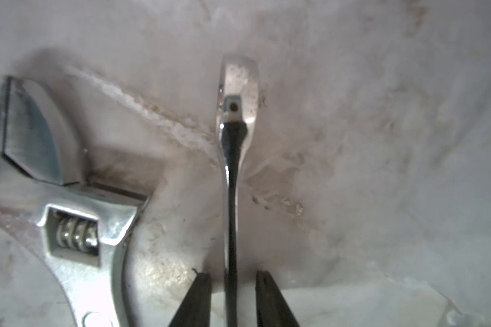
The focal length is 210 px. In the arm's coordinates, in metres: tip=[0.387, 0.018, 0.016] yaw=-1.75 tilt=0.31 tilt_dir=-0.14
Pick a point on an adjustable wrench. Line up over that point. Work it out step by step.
Adjustable wrench: pixel (16, 156)
Spot straight below the gripper: (235, 281)
Gap right in the picture ≈ -0.078 m
Gap up in the picture ≈ 0.055 m
Picture right, in the arm's axes = (cos(yaw), sin(yaw)) = (cos(-1.75), sin(-1.75)) = (-0.178, -0.984)
Picture up, in the arm's axes = (-sin(yaw), cos(yaw)) = (0.984, -0.178)
Move = gap right · picture right + gap up · picture up = -0.078 · (-0.178, -0.984) + 0.055 · (0.984, -0.178) = (0.068, 0.067) m
Goal = tip + move = (0.387, 0.018) + (0.068, 0.067) = (0.455, 0.085) m
Distance to move = √(0.068² + 0.067²) = 0.095 m
Lined up before the move (within 0.02 m)? 0.095 ≥ 0.02, so no
